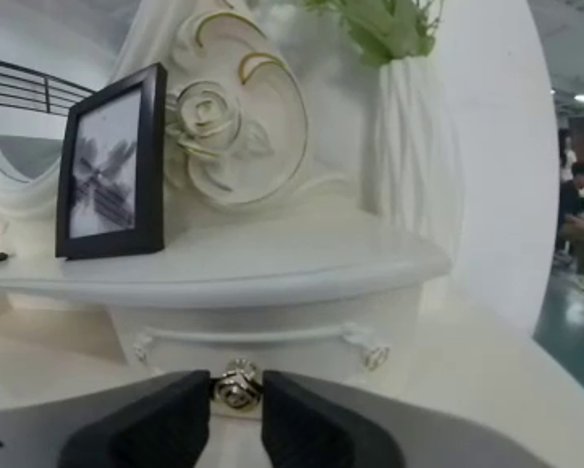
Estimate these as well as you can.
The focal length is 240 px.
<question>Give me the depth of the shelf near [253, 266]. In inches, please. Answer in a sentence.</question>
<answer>In this image, the depth of the shelf near [253, 266] is roughly 4.2 inches.</answer>
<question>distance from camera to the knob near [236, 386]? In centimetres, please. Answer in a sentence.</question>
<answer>The camera sees the knob near [236, 386] at a depth of 9.5 centimetres.</answer>
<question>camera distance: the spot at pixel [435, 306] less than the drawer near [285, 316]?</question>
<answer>No</answer>
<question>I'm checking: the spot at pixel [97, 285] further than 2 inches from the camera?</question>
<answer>Yes</answer>
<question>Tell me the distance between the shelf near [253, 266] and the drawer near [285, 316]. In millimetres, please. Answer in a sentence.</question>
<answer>distance from the shelf near [253, 266] to the drawer near [285, 316] is roughly 27 millimetres</answer>
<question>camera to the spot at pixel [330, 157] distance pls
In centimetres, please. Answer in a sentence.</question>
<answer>The distance between the lens and the spot at pixel [330, 157] is 20.7 centimetres.</answer>
